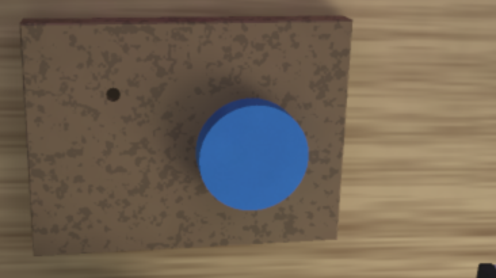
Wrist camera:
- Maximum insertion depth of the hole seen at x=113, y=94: 0.3 cm
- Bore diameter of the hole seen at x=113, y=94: 0.4 cm
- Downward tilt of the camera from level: 68°
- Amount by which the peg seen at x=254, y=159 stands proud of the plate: 0.8 cm
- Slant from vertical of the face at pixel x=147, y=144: 90°
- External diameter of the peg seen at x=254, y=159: 3.2 cm
